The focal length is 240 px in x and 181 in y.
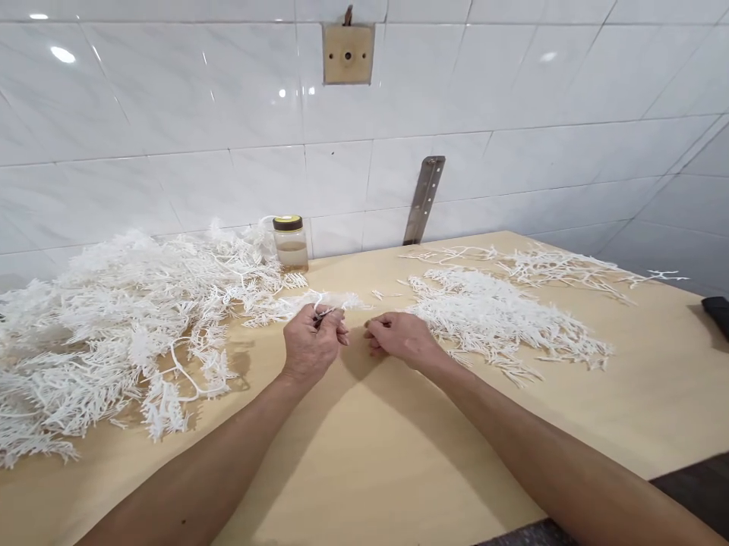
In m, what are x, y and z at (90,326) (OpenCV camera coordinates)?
(-0.378, 0.100, 0.254)

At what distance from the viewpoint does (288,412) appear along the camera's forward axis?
253 mm

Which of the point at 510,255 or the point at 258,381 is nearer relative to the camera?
the point at 258,381

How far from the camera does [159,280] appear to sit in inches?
12.53

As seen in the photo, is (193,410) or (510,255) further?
(510,255)

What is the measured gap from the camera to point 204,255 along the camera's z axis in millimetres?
449

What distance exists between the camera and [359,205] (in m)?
0.626

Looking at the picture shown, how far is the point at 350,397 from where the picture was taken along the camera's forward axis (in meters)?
0.333

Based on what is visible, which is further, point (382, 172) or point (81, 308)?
point (382, 172)

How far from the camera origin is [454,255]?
710 mm

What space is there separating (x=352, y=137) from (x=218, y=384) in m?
0.640

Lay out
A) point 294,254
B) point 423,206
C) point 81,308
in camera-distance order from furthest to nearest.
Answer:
point 423,206 > point 294,254 > point 81,308

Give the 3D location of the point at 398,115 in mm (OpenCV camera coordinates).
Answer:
(64, -431, 531)

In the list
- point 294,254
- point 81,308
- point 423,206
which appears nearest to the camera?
point 81,308

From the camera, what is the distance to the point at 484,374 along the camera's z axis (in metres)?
0.404

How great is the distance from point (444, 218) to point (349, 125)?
401 millimetres

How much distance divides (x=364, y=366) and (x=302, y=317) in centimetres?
15.0

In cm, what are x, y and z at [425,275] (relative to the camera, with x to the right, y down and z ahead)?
(13.4, 0.8, 61.7)

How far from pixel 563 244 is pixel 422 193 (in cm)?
74.6

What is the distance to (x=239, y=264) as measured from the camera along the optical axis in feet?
1.669

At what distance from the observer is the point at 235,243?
1.590 feet

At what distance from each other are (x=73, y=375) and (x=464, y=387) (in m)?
0.482

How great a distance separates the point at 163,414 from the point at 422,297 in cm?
49.3
